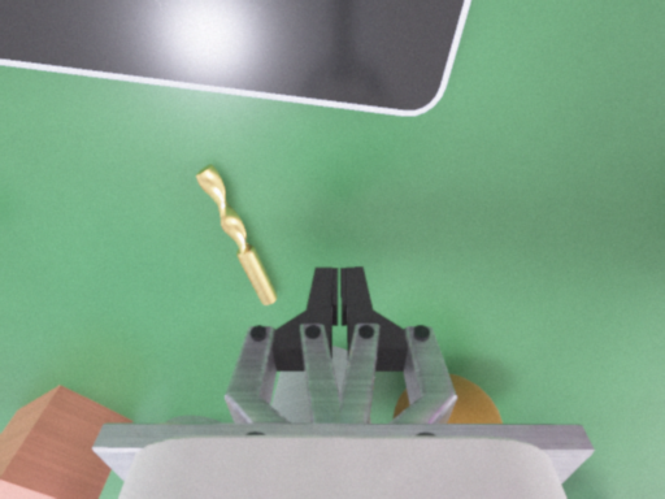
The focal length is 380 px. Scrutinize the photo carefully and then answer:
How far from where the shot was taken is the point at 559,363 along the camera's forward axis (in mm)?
209

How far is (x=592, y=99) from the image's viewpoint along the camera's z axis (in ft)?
0.400

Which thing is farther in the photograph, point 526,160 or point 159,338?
point 159,338

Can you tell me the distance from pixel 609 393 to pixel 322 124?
234 mm

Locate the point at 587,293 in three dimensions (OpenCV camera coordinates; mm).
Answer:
(119, 20, 175)

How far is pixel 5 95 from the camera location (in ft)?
0.409

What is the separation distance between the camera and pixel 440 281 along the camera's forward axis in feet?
0.565

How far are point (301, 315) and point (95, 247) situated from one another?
4.31 inches

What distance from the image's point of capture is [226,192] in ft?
0.479

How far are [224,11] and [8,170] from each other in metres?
0.107

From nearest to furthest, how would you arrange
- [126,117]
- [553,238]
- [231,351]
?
1. [126,117]
2. [553,238]
3. [231,351]

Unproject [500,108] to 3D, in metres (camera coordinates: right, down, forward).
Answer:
(0.056, -0.047, 0.124)

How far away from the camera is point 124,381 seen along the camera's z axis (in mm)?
228

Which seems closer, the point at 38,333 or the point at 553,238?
the point at 553,238

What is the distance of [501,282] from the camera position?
0.565ft

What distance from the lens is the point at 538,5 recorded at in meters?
0.107

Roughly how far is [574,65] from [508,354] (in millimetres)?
145
